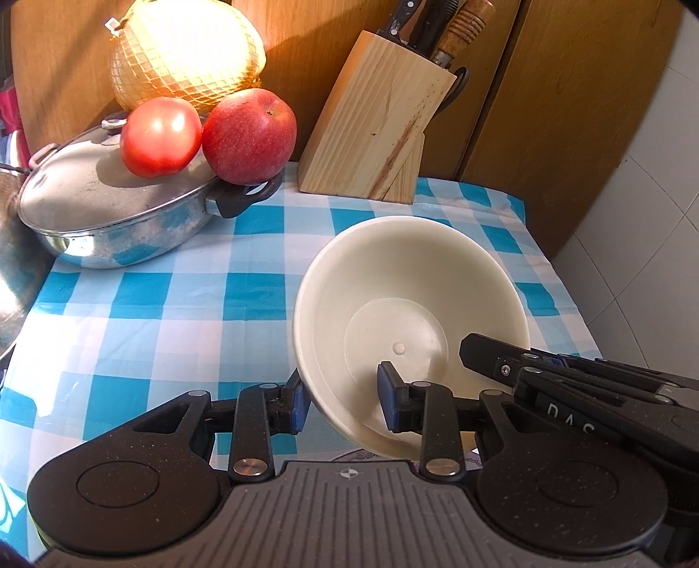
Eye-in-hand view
Give me the depth of the spot at (603,406).
A. 11 centimetres B. 6 centimetres C. 34 centimetres D. 19 centimetres
B
which is nearer, the spot at (164,279) or the spot at (450,123)
A. the spot at (450,123) B. the spot at (164,279)
B
Which of the spot at (430,480) and the spot at (538,399) is at the greater distance from the camera?
A. the spot at (430,480) B. the spot at (538,399)
B
what depth is the spot at (94,194) at
A. 6 centimetres B. 36 centimetres C. 11 centimetres D. 20 centimetres
D
Tell me if the spot at (244,138) is nearer to the camera than 11 centimetres.
A. No B. Yes
A
Distance between the spot at (94,194) and the spot at (603,406) please
A. 67 centimetres B. 33 centimetres
B
